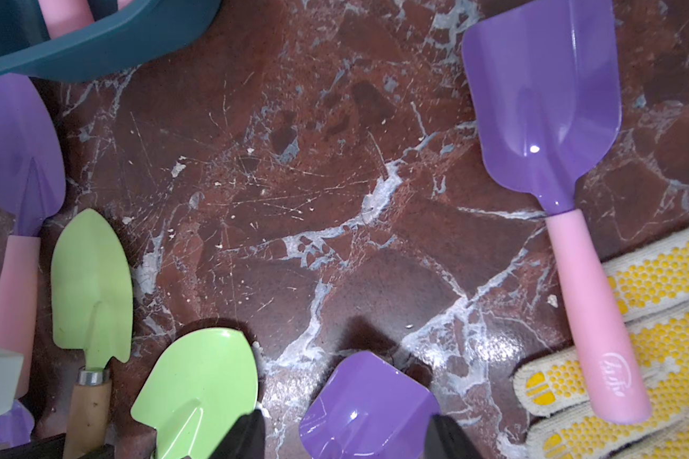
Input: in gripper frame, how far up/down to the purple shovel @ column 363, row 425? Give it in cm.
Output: Move the gripper 11.9 centimetres down.
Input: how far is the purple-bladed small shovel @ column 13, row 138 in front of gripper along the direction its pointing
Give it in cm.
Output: Still 17.6 centimetres.
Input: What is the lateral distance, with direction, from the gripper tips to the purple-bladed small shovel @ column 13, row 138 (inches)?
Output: 8.9 inches left, approximately.
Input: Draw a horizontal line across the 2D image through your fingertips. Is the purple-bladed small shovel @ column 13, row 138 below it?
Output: No.
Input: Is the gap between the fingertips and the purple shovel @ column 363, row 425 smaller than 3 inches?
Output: no
